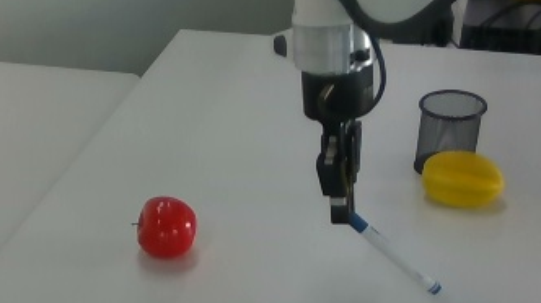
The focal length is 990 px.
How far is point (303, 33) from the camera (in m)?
1.015
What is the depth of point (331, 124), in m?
1.049
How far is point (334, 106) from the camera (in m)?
1.039
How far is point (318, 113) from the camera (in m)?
1.052
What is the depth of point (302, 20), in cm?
101.1
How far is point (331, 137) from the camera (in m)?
1.057
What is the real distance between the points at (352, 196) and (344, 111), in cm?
12.3
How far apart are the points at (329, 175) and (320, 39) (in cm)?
14.2
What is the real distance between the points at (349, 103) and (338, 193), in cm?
10.0
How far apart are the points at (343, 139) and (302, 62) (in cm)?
9.2
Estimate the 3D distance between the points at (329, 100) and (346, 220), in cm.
14.7
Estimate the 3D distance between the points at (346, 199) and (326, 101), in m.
0.123
